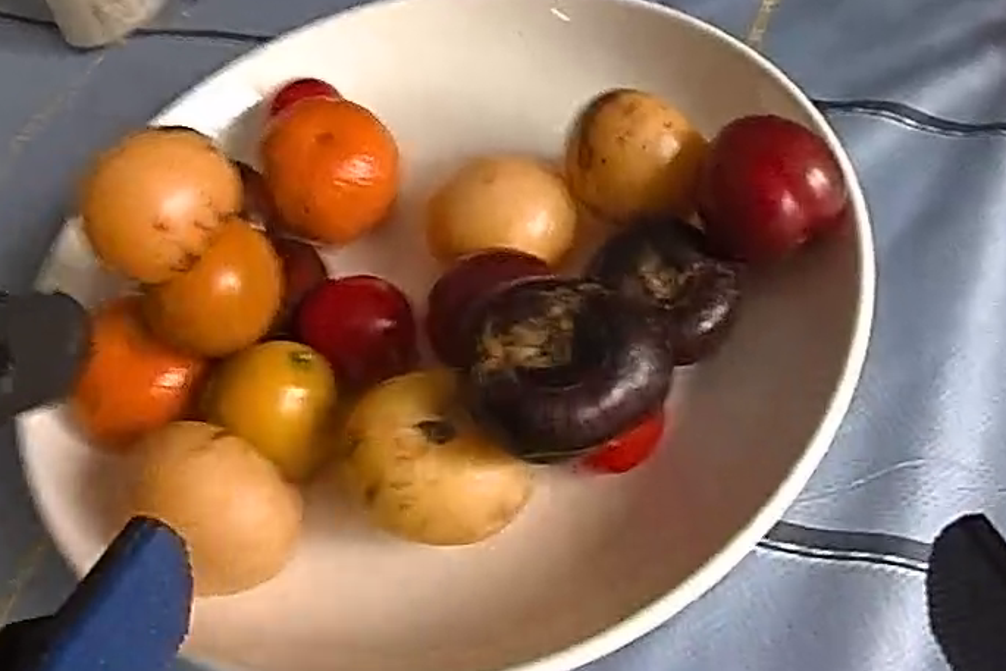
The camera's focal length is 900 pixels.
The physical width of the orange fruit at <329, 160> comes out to 1.6 inches.
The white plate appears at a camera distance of 8.2 inches.
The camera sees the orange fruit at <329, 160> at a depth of 10.5 inches.
